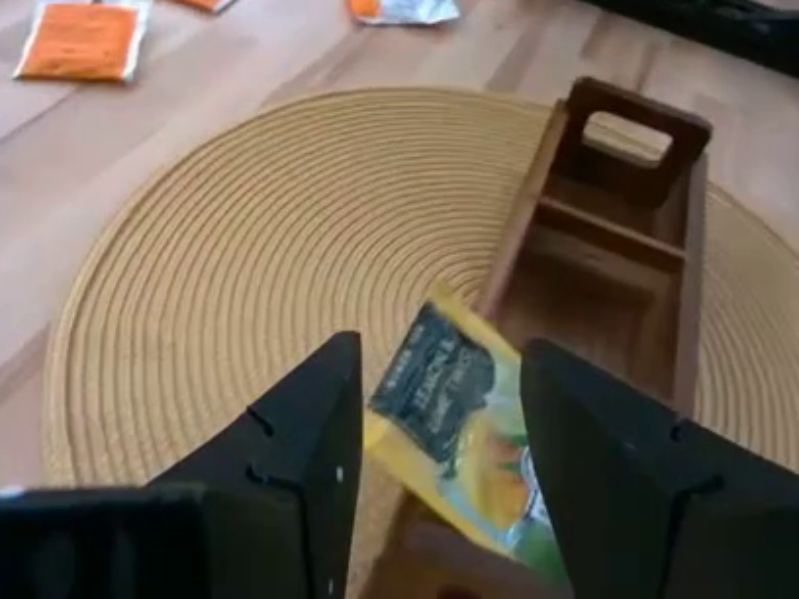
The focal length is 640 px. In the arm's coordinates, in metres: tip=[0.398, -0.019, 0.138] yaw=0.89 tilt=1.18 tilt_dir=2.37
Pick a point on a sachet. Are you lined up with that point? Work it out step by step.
Sachet: pixel (451, 421)
Spot straight below the gripper: below the image
Gap right in the image ≈ 0.019 m
Gap up in the image ≈ 0.028 m
Image right, in the arm's axes = (cos(yaw), sin(yaw)) = (cos(0.89), sin(0.89)) = (0.629, 0.777)
Image up, in the arm's axes = (-sin(yaw), cos(yaw)) = (-0.777, 0.629)
Move = gap right · image right + gap up · image up = 0.019 · (0.629, 0.777) + 0.028 · (-0.777, 0.629) = (-0.010, 0.032) m
Target = tip + move = (0.398, -0.019) + (-0.010, 0.032) = (0.388, 0.013) m
Distance to move = √((-0.010)² + 0.032²) = 0.034 m
Lined up (within 0.02 m)? 0.034 ≥ 0.02, so no
